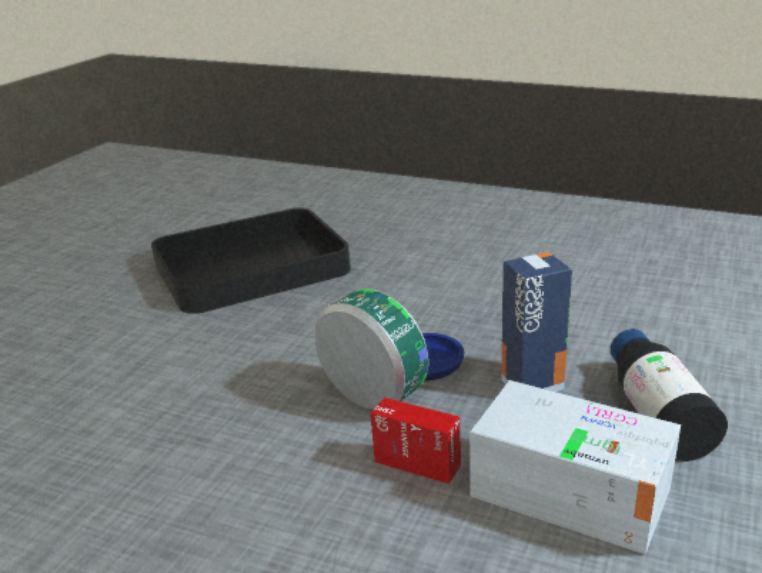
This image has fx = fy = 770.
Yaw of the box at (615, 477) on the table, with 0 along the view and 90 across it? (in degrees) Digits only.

57

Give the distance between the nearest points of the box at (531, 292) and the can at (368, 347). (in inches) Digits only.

2.4

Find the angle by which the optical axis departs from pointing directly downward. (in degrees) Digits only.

63

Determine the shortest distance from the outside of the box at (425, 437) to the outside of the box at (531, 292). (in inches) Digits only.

3.3

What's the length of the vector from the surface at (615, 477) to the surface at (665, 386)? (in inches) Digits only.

4.3

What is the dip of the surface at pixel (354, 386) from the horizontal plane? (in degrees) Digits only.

90

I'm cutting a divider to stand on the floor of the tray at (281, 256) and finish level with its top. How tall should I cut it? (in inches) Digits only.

0.9

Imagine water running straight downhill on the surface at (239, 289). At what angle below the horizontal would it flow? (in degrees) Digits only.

90

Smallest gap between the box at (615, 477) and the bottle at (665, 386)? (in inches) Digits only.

0.8

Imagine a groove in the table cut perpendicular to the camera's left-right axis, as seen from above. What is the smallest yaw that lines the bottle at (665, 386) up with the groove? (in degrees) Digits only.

5

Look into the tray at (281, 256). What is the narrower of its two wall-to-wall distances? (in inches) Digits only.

4.9

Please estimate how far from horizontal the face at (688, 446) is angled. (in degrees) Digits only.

90

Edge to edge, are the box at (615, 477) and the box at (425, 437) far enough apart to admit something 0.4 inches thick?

Yes.

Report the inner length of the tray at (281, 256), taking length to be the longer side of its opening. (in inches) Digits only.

6.3

